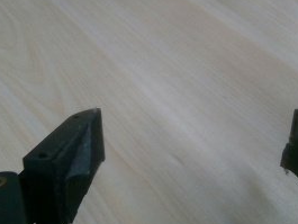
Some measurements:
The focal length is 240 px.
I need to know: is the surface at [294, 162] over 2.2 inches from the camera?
yes
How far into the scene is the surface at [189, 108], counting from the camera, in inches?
5.9
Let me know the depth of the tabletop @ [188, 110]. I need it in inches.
5.9
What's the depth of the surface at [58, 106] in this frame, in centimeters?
16.4
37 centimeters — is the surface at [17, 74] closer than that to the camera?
yes
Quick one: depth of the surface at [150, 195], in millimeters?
131
